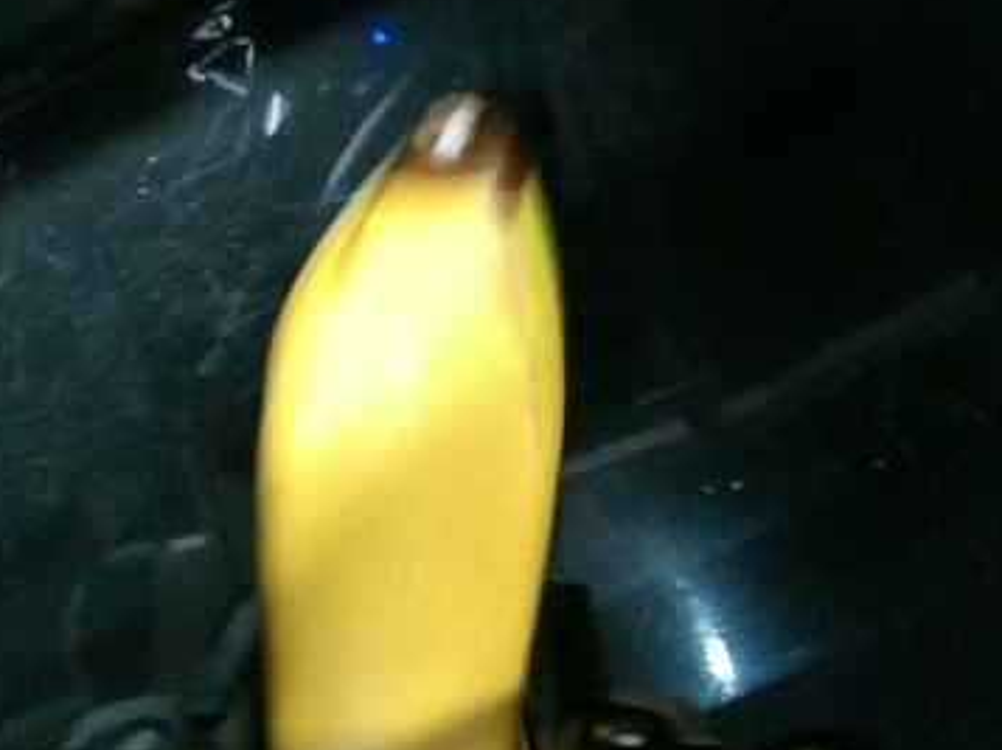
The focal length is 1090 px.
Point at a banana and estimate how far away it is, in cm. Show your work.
Location: (408, 456)
Edges: (259, 497), (554, 497)
Span in pixels = 554 - 259 = 295 px
Actual span ≈ 3.5 cm
Distance = focal length * actual span / span in pixels = 1090 * 3.5 / 295 = 12.9 cm
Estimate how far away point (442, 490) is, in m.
0.125
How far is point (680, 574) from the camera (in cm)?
18.1
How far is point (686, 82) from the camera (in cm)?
15.4
